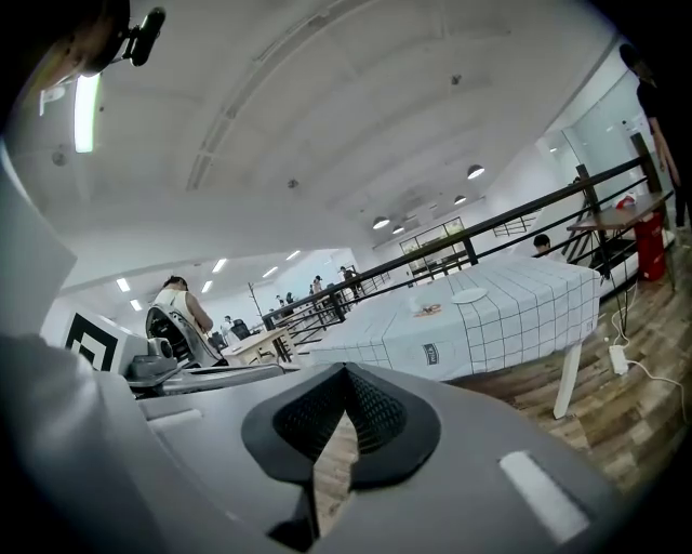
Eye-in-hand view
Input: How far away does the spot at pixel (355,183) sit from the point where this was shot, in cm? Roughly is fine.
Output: 394 cm.
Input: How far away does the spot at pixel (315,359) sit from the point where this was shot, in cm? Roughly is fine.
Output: 79 cm.
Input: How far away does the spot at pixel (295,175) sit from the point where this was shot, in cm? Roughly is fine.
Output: 299 cm.
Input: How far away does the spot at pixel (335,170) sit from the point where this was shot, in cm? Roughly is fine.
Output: 327 cm.
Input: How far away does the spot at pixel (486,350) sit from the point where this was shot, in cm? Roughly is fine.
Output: 41 cm.
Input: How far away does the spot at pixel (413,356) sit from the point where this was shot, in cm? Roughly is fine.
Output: 54 cm.
